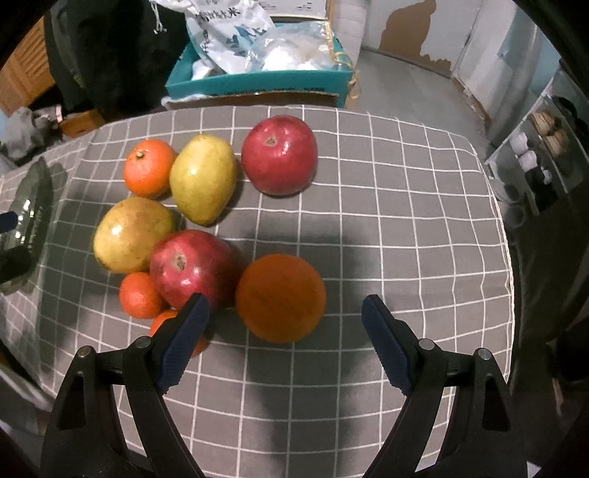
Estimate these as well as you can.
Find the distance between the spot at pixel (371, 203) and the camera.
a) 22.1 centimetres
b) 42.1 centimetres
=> a
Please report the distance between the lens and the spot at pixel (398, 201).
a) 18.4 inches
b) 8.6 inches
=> b
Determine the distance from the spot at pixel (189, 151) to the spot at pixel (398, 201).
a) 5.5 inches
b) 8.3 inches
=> b
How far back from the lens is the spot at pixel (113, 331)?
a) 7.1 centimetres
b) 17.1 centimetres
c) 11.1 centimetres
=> b
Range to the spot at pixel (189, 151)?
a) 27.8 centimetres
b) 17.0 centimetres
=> b
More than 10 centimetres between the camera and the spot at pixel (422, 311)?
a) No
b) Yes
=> b
